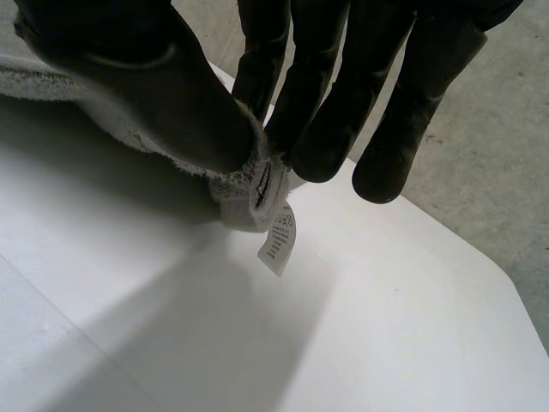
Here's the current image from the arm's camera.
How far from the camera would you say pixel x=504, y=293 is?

18.6in

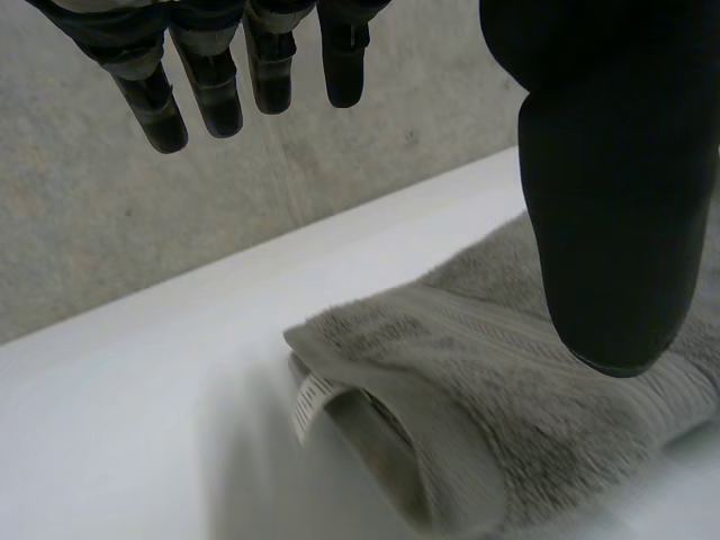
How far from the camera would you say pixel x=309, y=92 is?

24.2in

